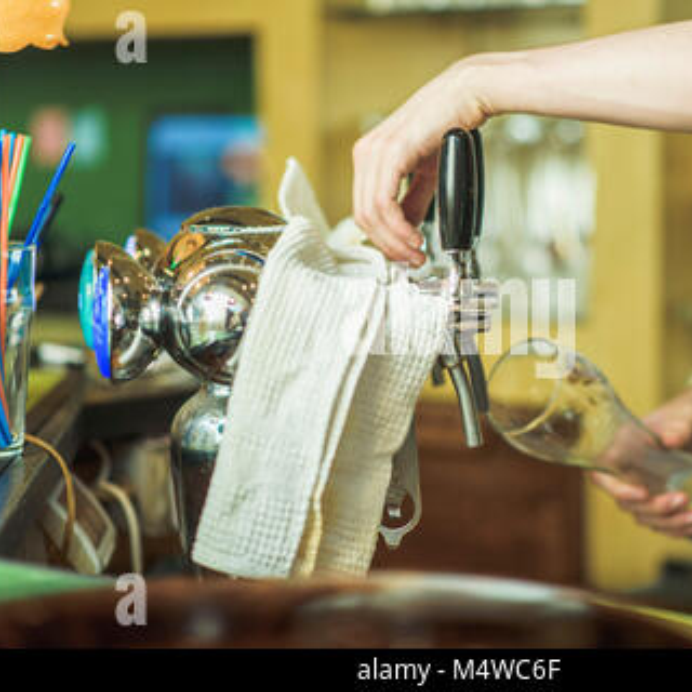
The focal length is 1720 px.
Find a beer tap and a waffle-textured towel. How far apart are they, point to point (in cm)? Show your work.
Beer tap: pixel (463, 275), depth ≈ 130.9 cm
Waffle-textured towel: pixel (318, 405), depth ≈ 125.0 cm
Difference across the image ≈ 14.3 cm
Depth difference = 130.9 - 125.0 = 5.9 cm
Total distance = sqrt(difference across the image^2 + depth difference^2) = sqrt(14.3^2 + 5.9^2) = 15.5 cm
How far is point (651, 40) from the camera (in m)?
1.288
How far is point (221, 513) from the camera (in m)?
1.264
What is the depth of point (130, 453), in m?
1.918
